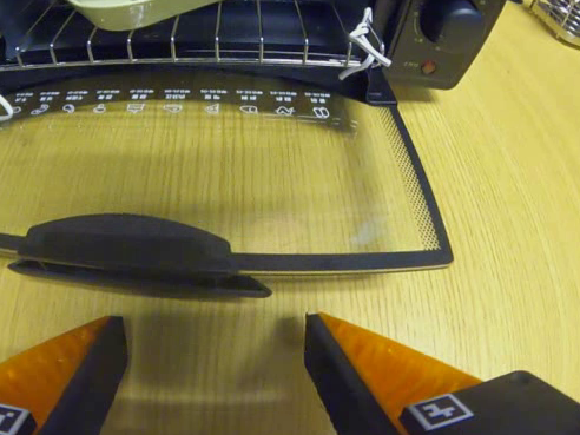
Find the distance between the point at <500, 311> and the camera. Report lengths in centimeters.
19.2 centimetres
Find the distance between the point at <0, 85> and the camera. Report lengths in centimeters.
17.3 centimetres
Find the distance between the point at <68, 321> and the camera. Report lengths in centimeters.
15.7 centimetres
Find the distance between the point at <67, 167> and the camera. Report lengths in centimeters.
17.9 centimetres
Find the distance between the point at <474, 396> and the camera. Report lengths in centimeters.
8.2 centimetres
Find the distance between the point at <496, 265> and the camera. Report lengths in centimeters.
20.7 centimetres
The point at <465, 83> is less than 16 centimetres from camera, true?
no
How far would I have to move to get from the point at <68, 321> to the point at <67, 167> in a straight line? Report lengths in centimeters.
9.3 centimetres
